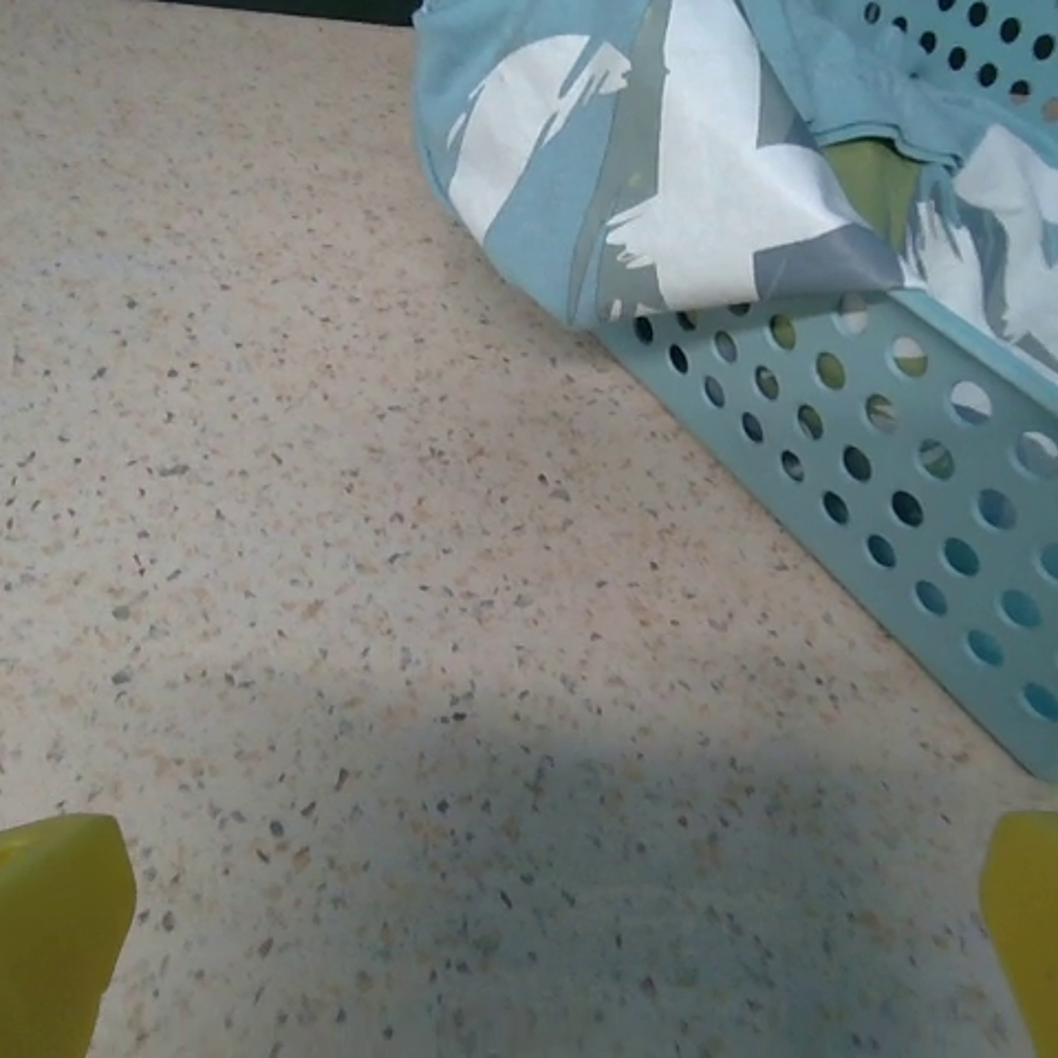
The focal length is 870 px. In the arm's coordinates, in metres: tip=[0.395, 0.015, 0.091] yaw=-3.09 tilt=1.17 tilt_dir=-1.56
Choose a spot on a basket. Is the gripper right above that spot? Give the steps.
Basket: pixel (979, 552)
Spot straight below the gripper: (515, 1018)
Offset right in the picture ≈ 0.089 m
Offset up in the picture ≈ 0.074 m
Picture right, in the arm's axes = (cos(yaw), sin(yaw)) = (cos(-3.09), sin(-3.09)) = (-0.999, -0.052)
Picture up, in the arm's axes = (-sin(yaw), cos(yaw)) = (0.052, -0.999)
Move = offset right × picture right + offset up × picture up = 0.089 × (-0.999, -0.052) + 0.074 × (0.052, -0.999) = (-0.085, -0.079) m
Target = tip + move = (0.395, 0.015) + (-0.085, -0.079) = (0.310, -0.064) m
Distance to move = √((-0.085)² + (-0.079)²) = 0.116 m
Lined up (within 0.02 m)? 0.116 ≥ 0.02, so no
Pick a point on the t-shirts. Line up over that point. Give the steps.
T-shirts: pixel (715, 157)
Spot straight below the gripper: (515, 1018)
Offset right in the picture ≈ 0.029 m
Offset up in the picture ≈ 0.119 m
Picture right, in the arm's axes = (cos(yaw), sin(yaw)) = (cos(-3.09), sin(-3.09)) = (-0.999, -0.052)
Picture up, in the arm's axes = (-sin(yaw), cos(yaw)) = (0.052, -0.999)
Move = offset right × picture right + offset up × picture up = 0.029 × (-0.999, -0.052) + 0.119 × (0.052, -0.999) = (-0.023, -0.120) m
Target = tip + move = (0.395, 0.015) + (-0.023, -0.120) = (0.372, -0.105) m
Distance to move = √((-0.023)² + (-0.120)²) = 0.122 m
Lined up before moving (within 0.02 m)? 0.122 ≥ 0.02, so no
